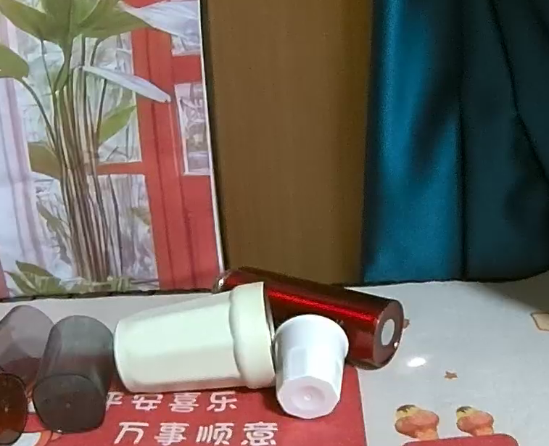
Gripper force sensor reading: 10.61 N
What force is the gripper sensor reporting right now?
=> 10.61 N
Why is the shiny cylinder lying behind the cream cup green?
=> It's actually red, not green.
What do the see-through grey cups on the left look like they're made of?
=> Tinted clear plastic, it seems.
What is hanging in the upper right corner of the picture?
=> It is a dark teal-blue piece of fabric, like a curtain.
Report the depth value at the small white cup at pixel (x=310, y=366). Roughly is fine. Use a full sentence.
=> Relative to the camera, the small white cup at pixel (x=310, y=366) sits at a depth of 41 centimetres.
